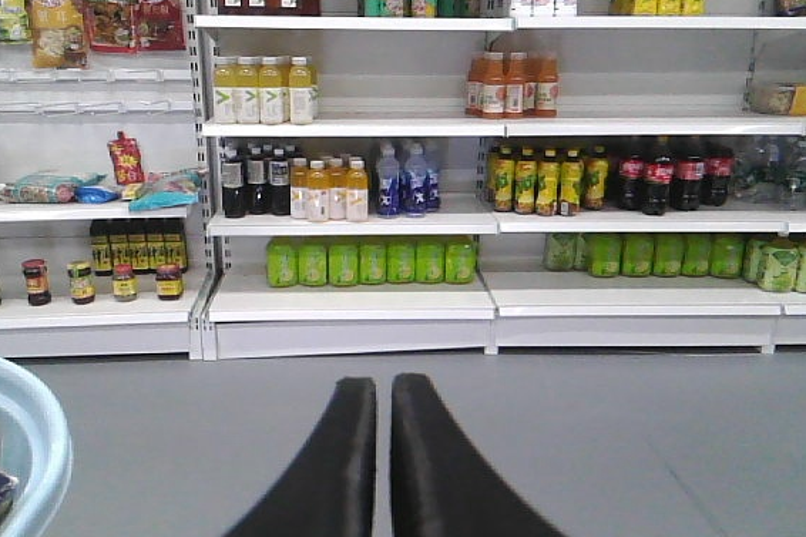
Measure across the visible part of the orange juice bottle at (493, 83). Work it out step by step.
Physical size ≈ 18.9 cm
Endpoints: (493, 53), (493, 117)
Size in the image = 117 - 53 = 64 px
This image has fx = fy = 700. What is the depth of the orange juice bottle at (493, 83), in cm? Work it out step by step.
Depth = focal length · physical size / size in the image = 700 · 18.9 / 64 = 206.7 cm
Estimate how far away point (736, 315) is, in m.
2.179
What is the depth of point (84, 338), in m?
2.110
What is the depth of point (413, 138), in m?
2.272
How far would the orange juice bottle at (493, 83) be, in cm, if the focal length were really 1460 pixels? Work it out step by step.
Depth = focal length · physical size / size in the image = 1460 · 18.9 / 64 = 431.2 cm
